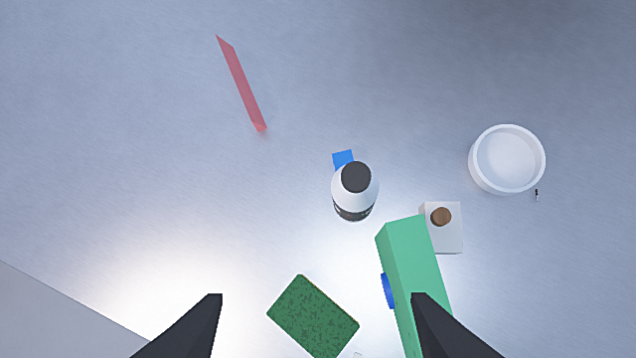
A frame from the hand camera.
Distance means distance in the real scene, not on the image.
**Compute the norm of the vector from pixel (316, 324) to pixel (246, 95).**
31.6 centimetres

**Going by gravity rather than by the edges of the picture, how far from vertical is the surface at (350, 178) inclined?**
90°

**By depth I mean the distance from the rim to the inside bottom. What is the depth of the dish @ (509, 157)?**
2.0 centimetres

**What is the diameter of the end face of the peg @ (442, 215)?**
2.2 centimetres

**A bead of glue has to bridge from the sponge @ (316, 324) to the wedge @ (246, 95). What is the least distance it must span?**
20.6 centimetres

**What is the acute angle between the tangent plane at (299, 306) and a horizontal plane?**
0°

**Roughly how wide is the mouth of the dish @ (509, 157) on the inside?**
8.2 centimetres

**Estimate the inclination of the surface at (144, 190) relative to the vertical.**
90°

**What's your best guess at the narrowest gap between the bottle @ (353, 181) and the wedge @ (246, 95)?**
13.5 centimetres

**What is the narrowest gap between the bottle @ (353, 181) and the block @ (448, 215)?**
6.0 centimetres

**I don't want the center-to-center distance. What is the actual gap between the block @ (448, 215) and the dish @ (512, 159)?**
4.7 centimetres

